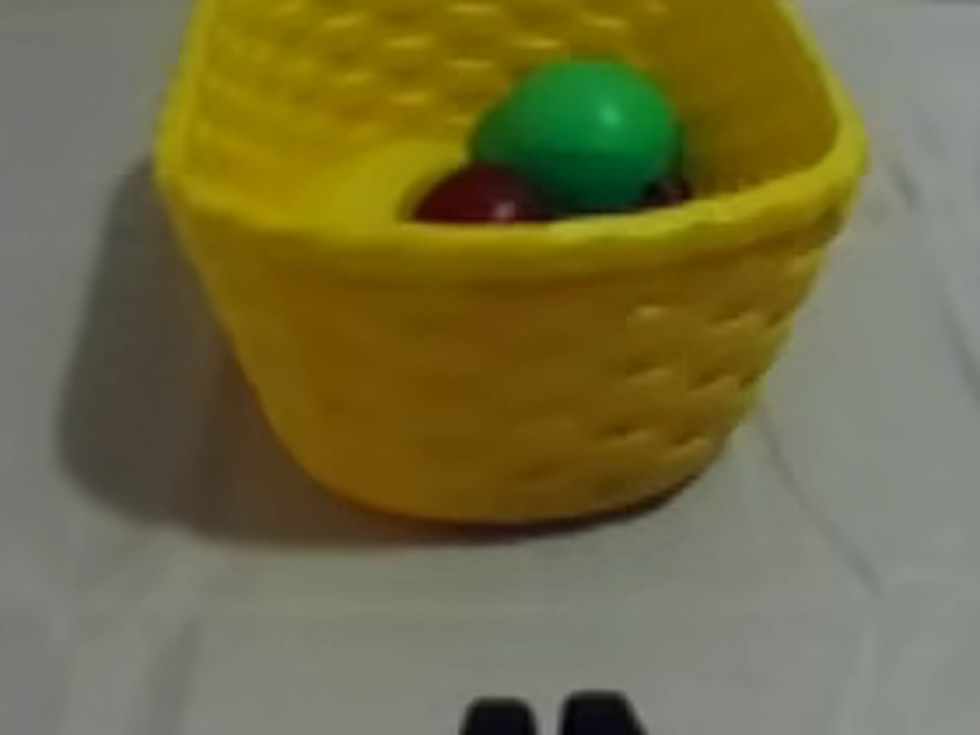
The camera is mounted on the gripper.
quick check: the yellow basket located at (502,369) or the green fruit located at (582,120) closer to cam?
yellow basket

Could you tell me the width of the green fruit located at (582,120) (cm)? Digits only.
5.5

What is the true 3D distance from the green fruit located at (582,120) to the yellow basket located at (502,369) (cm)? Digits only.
14.3

